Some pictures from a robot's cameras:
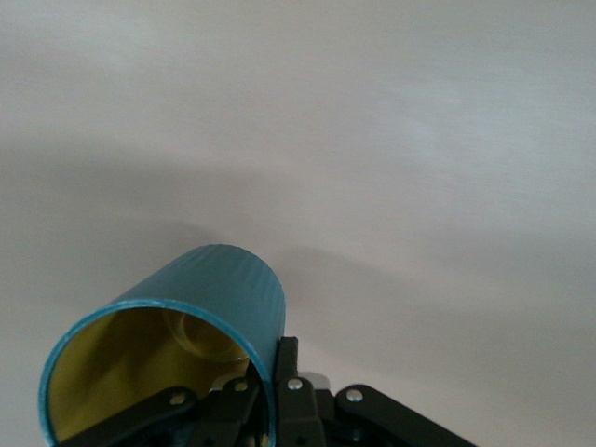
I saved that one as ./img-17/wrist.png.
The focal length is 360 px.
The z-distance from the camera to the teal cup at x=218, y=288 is 13.7 cm.
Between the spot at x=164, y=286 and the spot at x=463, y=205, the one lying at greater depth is the spot at x=463, y=205.
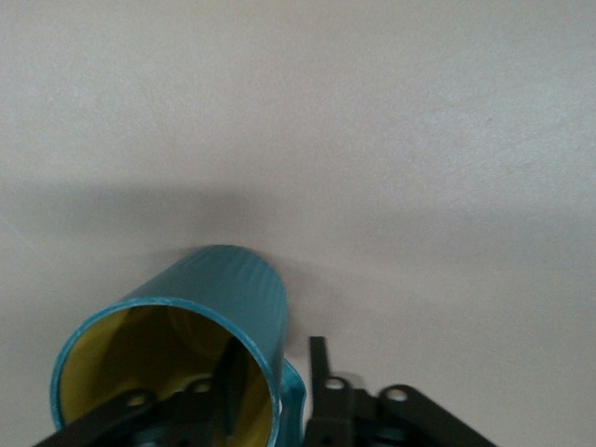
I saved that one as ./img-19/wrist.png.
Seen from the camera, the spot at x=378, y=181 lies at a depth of 20.7 cm.
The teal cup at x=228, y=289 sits 15.1 cm from the camera.
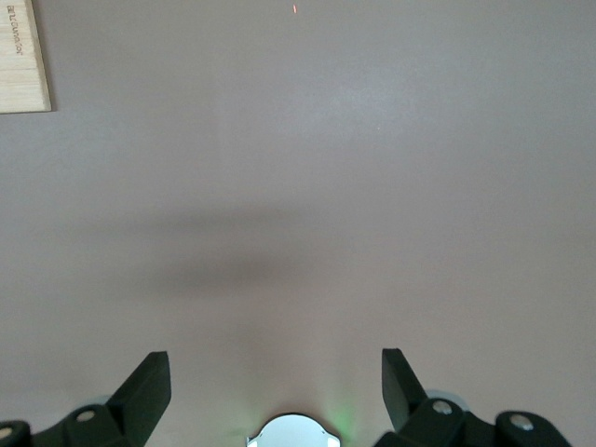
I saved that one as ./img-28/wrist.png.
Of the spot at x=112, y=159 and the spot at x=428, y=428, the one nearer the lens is the spot at x=428, y=428.
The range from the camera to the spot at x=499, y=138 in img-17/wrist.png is 26.8 cm.
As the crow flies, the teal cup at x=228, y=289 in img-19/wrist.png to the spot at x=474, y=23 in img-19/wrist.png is 18.9 cm.
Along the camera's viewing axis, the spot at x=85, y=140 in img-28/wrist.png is 61.6 cm out.
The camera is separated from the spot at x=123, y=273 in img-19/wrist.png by 21.8 cm.
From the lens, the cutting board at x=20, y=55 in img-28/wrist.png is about 57.9 cm away.
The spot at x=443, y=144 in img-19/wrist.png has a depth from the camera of 20.3 cm.
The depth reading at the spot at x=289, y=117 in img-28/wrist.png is 60.2 cm.
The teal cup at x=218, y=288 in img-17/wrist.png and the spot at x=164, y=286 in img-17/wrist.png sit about 1.9 cm from each other.
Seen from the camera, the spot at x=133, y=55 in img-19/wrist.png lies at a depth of 19.7 cm.
